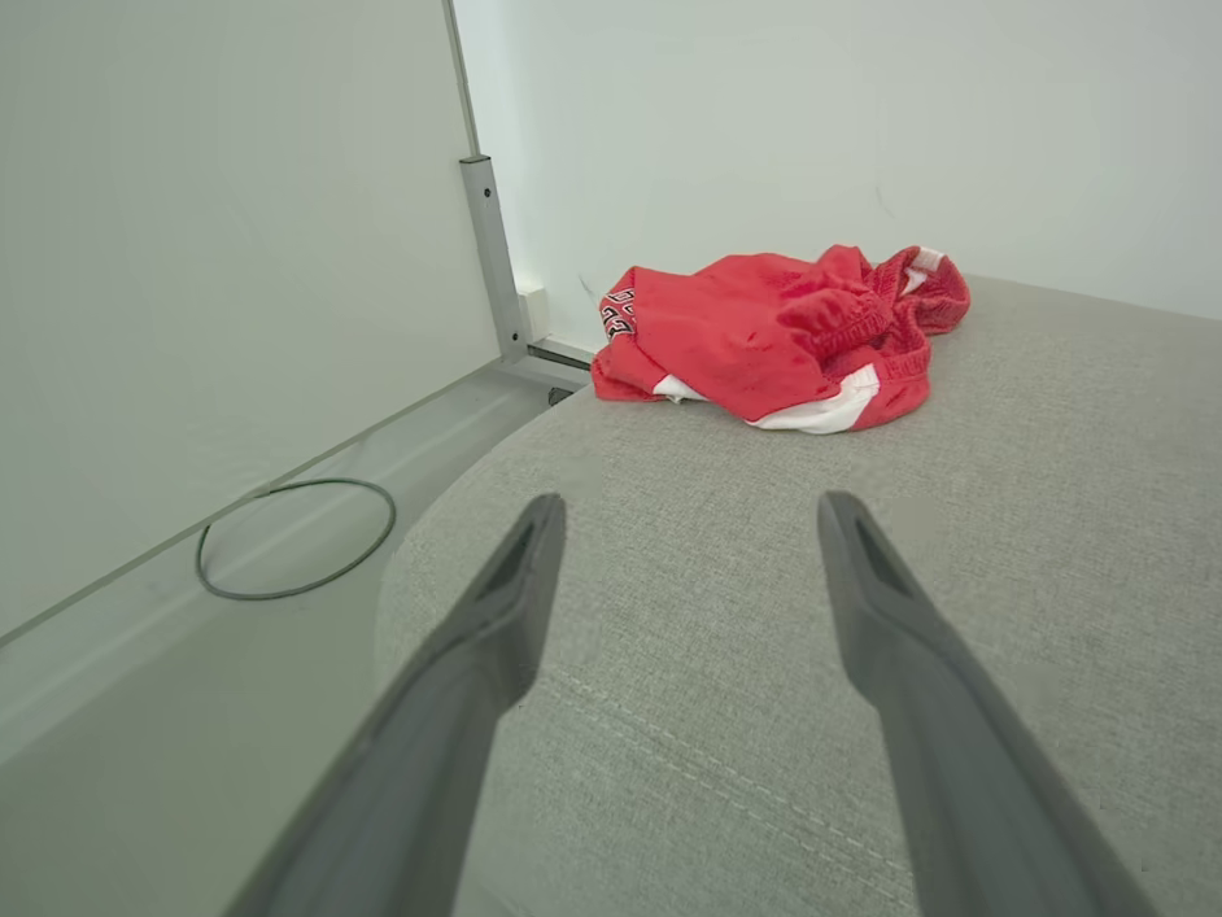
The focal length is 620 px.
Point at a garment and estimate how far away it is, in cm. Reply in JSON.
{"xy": [776, 336], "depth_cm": 30.7}
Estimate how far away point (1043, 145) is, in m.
0.59
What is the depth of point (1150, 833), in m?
0.17
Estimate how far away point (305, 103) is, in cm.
64.7
